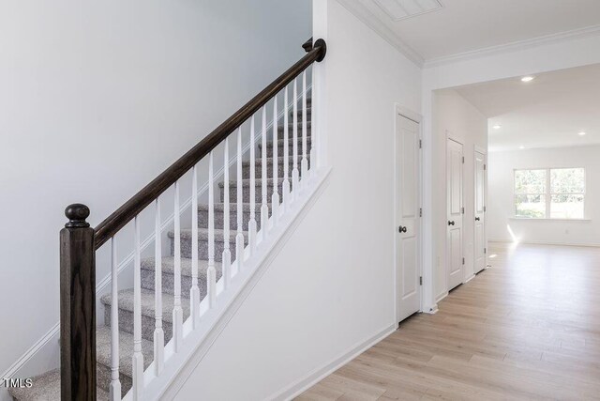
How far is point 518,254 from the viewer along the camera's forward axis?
8562 mm

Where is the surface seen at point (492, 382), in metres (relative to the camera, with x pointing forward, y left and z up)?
(2.55, -1.26, -1.19)

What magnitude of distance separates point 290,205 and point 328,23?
1.31 meters

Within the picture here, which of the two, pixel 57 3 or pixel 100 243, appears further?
pixel 57 3

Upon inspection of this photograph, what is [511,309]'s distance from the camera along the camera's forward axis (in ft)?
13.9

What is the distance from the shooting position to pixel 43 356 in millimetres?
2158

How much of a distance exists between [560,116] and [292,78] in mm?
6097

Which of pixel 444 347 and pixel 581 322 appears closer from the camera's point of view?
pixel 444 347

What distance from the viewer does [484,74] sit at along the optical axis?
152 inches

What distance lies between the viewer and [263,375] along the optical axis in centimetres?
213

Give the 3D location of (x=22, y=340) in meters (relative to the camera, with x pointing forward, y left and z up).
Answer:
(2.10, 1.49, -0.75)

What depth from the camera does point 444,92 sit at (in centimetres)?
456

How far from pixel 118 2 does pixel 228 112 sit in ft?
3.71

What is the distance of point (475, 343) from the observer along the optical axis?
3252mm

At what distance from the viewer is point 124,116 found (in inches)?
102

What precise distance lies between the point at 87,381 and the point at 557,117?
761 centimetres

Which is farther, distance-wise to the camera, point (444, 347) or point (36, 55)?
point (444, 347)

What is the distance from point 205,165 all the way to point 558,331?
3.47 meters

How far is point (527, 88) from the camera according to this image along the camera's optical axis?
487 cm

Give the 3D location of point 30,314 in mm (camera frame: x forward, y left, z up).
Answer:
(2133, 1475, -621)

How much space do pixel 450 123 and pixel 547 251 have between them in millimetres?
6055

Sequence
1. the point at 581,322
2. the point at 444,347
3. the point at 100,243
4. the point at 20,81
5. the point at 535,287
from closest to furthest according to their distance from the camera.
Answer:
1. the point at 100,243
2. the point at 20,81
3. the point at 444,347
4. the point at 581,322
5. the point at 535,287

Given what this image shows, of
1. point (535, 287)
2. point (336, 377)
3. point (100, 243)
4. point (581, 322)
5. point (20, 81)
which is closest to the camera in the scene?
point (100, 243)
